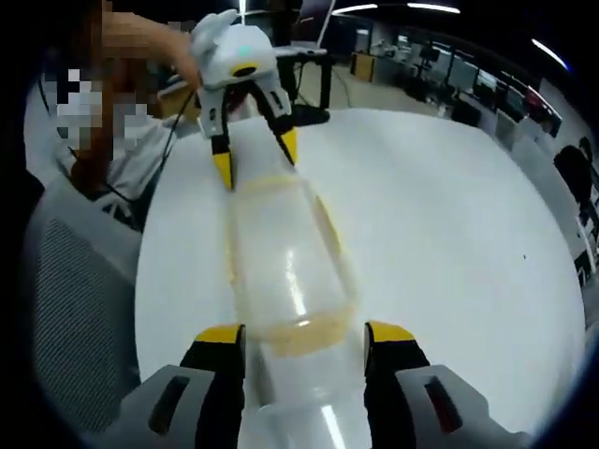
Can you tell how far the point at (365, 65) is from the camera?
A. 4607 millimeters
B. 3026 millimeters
B.
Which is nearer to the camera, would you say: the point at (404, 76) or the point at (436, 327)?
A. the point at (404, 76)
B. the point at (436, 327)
B.
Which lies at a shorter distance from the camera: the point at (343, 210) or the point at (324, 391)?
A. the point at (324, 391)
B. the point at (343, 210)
A.
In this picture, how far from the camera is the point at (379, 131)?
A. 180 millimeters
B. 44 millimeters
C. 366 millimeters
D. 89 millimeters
C.
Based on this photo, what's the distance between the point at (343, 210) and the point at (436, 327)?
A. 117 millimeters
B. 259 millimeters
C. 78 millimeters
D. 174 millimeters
D.
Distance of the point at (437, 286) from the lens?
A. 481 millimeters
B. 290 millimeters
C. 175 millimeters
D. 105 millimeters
C.
